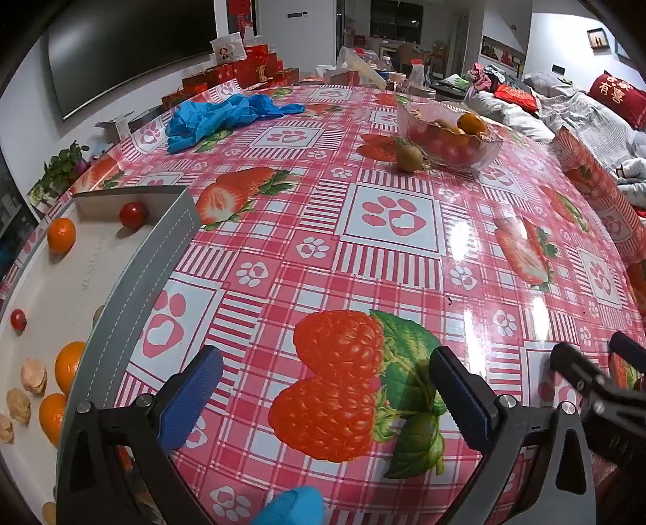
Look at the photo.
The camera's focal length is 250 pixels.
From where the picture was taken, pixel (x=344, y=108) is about 338 mm away.
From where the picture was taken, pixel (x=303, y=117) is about 310 mm away.
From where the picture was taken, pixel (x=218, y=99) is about 393 mm away.
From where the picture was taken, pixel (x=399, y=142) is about 256 mm away.
